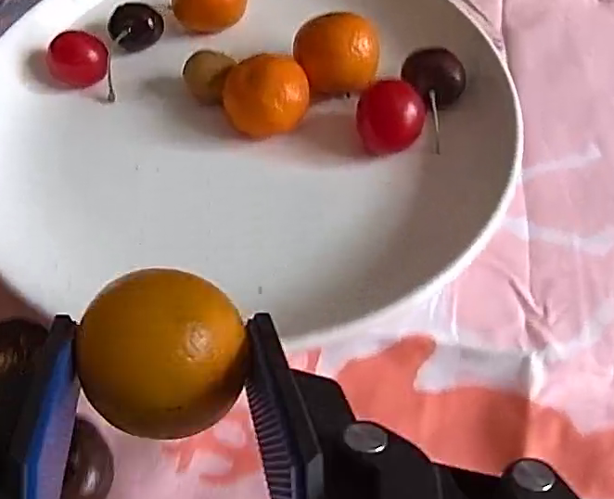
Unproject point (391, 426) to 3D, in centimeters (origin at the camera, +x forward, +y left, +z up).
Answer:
(19.3, -3.2, -6.2)

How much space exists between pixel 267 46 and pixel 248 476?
21.0 cm

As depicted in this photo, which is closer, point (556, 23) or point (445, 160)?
point (445, 160)

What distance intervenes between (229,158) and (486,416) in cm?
15.2

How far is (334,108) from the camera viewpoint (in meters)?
0.262

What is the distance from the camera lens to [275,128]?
0.239m

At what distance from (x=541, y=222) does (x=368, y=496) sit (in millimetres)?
194

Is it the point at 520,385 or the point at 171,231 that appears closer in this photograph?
the point at 520,385

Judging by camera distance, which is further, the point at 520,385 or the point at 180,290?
the point at 520,385

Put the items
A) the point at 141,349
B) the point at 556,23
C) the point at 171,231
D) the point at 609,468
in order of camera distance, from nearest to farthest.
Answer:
1. the point at 141,349
2. the point at 609,468
3. the point at 171,231
4. the point at 556,23

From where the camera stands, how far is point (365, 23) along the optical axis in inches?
9.66

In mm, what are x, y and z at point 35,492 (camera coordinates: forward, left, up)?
(67, 35, -35)

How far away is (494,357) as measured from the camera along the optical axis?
20.5 centimetres

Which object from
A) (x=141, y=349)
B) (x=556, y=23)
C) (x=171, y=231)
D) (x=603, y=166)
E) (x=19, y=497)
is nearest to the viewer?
(x=19, y=497)

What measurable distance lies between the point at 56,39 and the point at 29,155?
0.063 meters

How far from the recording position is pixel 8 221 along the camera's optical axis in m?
0.208

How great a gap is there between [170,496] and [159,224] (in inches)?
4.28

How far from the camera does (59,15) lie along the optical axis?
0.887 feet

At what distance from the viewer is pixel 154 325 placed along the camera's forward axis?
0.354ft

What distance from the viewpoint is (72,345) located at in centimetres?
10.6

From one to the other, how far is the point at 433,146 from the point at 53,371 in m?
0.200

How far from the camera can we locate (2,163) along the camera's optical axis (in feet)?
0.739

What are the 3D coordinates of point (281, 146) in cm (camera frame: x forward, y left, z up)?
(25.1, 1.1, 4.6)
